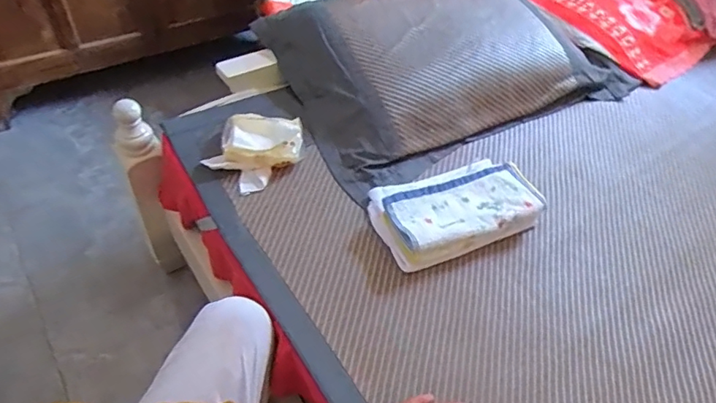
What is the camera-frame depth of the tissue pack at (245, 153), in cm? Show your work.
Opposite edges: (200, 161), (300, 160)
Physical span across the view ≈ 16.4 cm
Span in pixels = √((300 - 200)² + (161 - 160)²) = 100 px
Focal length ≈ 510 px
Distance from the camera = focal length × physical span / span in pixels = 510 × 16.4 / 100 = 83.6 cm
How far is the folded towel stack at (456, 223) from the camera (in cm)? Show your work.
Opposite edges: (377, 234), (539, 191)
Physical span across the view ≈ 26.5 cm
Span in pixels = √((539 - 377)² + (234 - 191)²) = 168 px
Distance from the camera = focal length × physical span / span in pixels = 510 × 26.5 / 168 = 80.4 cm
